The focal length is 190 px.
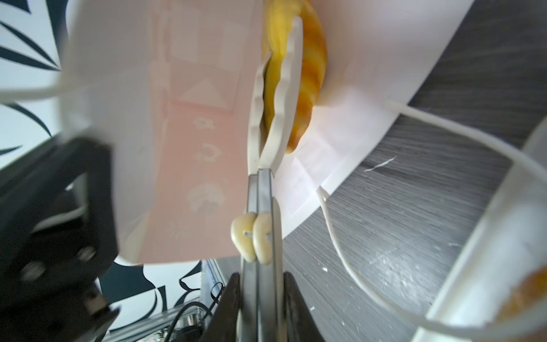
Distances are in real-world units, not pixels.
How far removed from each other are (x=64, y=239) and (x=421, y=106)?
0.224 m

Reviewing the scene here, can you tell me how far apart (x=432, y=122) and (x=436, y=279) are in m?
0.094

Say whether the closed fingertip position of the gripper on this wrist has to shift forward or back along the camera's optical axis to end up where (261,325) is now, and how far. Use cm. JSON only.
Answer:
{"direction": "back", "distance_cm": 2.4}

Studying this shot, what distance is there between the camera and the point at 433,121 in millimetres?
118

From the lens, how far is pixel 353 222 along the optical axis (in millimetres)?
170

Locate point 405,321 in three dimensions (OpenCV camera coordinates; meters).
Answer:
(0.106, 0.102, 0.140)

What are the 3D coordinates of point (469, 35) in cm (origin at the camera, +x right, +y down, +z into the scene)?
(11.1, -6.9, 10.2)

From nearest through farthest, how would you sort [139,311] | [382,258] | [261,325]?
1. [261,325]
2. [382,258]
3. [139,311]

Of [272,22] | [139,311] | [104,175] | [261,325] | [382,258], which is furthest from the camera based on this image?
[139,311]

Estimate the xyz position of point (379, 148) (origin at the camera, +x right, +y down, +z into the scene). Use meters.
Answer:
(0.090, -0.017, 0.146)

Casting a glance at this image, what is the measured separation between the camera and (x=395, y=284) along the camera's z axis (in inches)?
5.66

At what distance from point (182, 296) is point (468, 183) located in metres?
0.836

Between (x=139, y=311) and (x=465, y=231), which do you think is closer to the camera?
(x=465, y=231)

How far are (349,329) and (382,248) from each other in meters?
0.090

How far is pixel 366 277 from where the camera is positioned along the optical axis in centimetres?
16.3

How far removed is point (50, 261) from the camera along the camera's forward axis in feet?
0.320

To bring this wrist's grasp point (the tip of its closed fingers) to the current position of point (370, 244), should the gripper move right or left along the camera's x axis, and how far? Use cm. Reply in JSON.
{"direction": "right", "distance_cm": 9.1}

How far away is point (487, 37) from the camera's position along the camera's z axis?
0.098 meters

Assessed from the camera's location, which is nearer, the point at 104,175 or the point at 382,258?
the point at 104,175

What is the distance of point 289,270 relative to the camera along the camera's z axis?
0.256 metres

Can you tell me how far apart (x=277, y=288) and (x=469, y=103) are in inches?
5.35

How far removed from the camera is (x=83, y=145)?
0.085m

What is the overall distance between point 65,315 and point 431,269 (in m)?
0.221

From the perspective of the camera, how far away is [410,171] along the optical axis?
0.130 m

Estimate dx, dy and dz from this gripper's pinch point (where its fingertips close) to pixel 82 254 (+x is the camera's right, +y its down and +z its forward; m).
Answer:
(-0.100, -0.007, 0.013)

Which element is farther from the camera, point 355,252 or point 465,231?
point 355,252

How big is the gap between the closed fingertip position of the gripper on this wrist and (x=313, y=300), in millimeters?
165
